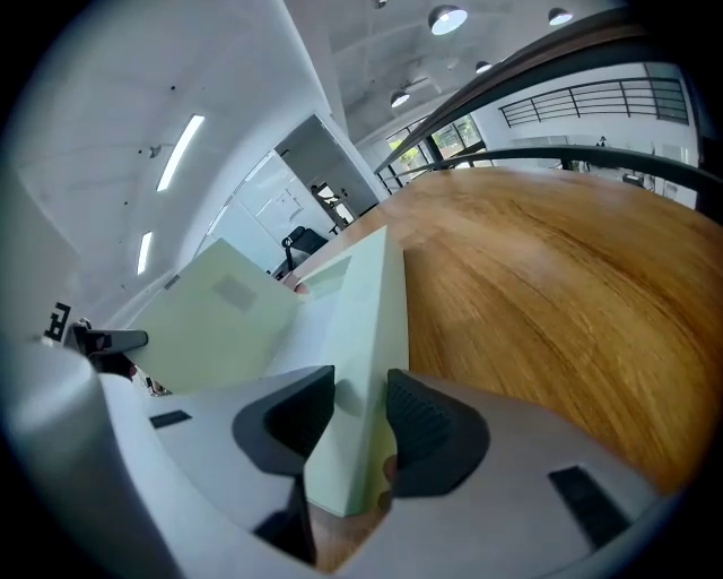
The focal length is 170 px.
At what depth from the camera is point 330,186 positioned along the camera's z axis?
4.868m

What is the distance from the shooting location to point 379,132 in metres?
3.839

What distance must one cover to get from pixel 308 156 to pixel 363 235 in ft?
17.440

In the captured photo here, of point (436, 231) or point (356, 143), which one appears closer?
point (436, 231)

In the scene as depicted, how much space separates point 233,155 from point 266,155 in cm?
64.5

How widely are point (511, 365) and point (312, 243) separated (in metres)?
2.838

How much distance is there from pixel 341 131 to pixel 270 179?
4.480 ft

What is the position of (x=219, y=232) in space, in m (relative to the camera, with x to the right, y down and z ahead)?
(-2.801, -1.032, 2.693)

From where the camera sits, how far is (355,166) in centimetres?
238.5

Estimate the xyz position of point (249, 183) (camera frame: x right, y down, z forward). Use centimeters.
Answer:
(-193.6, -173.1, 234.5)

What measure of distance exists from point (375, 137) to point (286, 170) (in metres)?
3.332

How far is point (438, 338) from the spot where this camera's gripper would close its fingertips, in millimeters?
85

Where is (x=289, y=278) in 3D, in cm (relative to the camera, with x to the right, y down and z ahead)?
(-27.0, -2.3, 60.4)

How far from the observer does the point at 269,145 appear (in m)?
2.057

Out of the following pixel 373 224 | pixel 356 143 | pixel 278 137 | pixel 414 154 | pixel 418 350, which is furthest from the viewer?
pixel 414 154

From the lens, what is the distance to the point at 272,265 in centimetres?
313.0

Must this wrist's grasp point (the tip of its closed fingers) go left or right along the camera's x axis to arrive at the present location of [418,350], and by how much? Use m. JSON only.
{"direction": "right", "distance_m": 0.060}

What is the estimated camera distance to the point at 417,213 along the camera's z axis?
1.279 ft

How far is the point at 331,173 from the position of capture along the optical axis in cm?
465.8

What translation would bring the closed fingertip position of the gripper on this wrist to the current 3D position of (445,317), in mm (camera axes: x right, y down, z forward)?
(88, -22, 48)

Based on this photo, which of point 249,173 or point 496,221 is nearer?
point 496,221

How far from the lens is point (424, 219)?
1.111 ft

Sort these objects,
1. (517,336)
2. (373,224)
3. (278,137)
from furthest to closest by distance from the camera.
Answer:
(278,137) > (373,224) > (517,336)

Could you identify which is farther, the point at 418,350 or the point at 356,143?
the point at 356,143

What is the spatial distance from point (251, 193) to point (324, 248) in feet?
8.996

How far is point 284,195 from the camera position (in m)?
2.514
